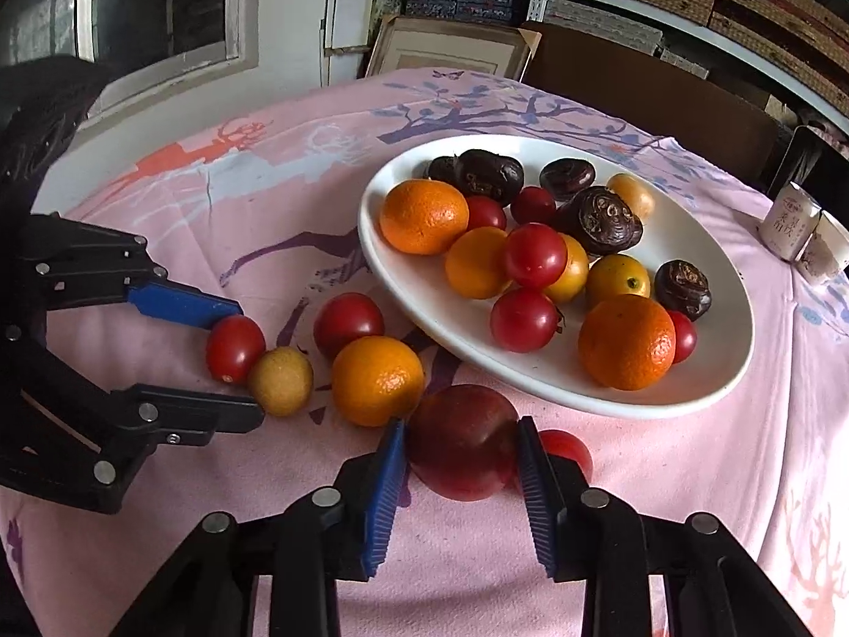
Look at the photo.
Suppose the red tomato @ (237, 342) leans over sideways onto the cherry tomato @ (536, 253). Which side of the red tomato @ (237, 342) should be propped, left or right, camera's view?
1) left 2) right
2)
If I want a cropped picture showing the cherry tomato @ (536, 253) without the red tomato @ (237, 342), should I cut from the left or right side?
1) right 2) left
2)
